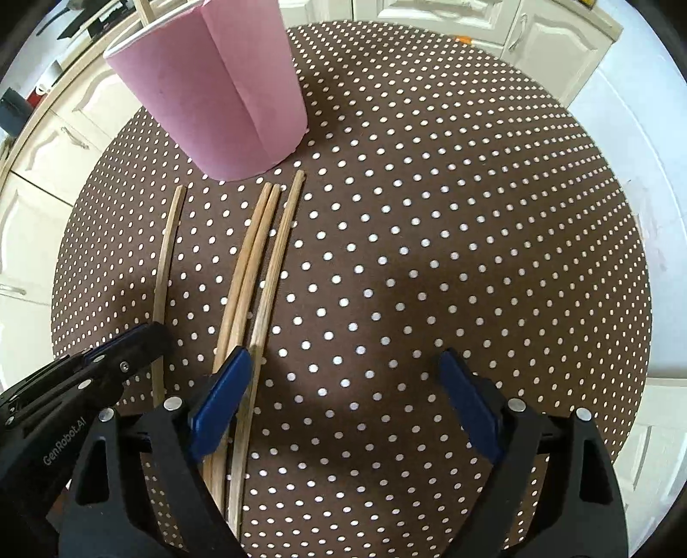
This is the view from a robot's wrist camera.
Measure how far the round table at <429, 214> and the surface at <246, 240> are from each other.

Approx. 9.6cm.

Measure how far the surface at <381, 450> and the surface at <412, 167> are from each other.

Approx. 15.3cm.

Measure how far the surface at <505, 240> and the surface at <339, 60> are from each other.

Approx. 18.3cm.

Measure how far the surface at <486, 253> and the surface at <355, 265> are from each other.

Approx. 7.1cm.

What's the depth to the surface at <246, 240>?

Approx. 13.0cm.

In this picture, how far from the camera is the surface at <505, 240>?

Approx. 12.6cm.

